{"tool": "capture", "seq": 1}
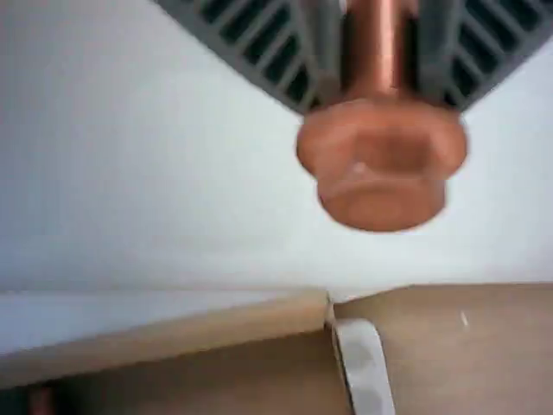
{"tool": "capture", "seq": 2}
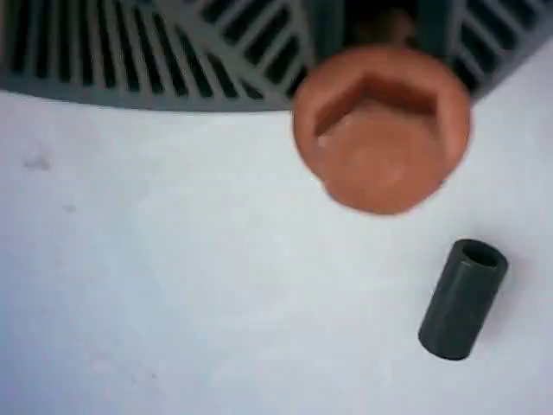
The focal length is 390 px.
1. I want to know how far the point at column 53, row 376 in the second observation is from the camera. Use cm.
18.7
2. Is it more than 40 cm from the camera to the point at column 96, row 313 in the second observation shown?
Nope
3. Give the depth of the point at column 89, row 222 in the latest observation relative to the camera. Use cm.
21.5
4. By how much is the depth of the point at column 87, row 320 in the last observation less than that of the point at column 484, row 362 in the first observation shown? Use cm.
3.9
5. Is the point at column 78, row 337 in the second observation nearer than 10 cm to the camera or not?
Nope
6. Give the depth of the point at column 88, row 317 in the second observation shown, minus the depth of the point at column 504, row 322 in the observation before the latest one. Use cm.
-3.8
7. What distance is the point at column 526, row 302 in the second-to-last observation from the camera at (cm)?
23.7
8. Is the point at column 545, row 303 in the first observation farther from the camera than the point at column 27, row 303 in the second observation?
Yep
